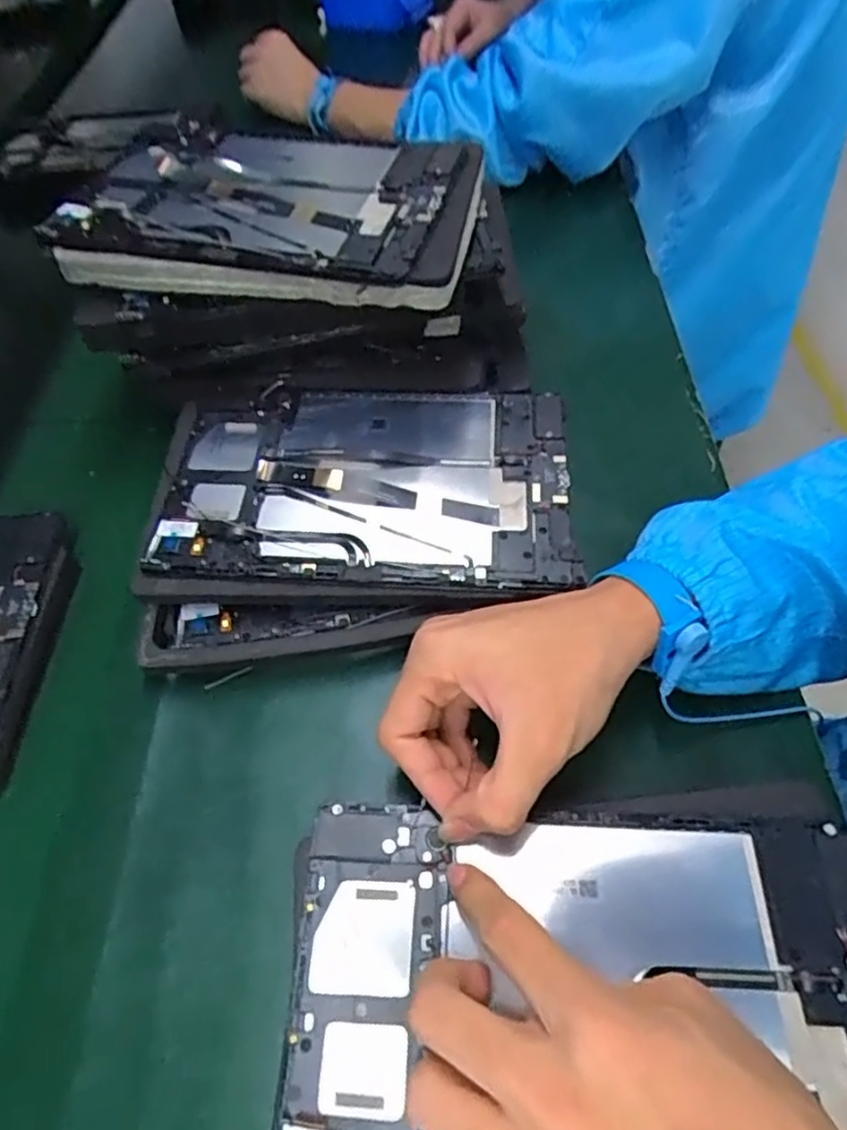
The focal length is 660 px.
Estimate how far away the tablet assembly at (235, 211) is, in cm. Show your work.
Opposite edges: (51, 214), (473, 234)
Physical size ≈ 26.7 cm
Size in the image = √((473 - 51)² + (234 - 214)²) = 422 px
Distance = focal length × physical size / size in the image = 660 × 26.7 / 422 = 41.8 cm
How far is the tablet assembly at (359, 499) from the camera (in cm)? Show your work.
Opposite edges: (157, 493), (570, 502)
Physical size ≈ 25.2 cm
Size in the image = √((570 - 157)² + (502 - 493)²) = 413 px
Distance = focal length × physical size / size in the image = 660 × 25.2 / 413 = 40.3 cm
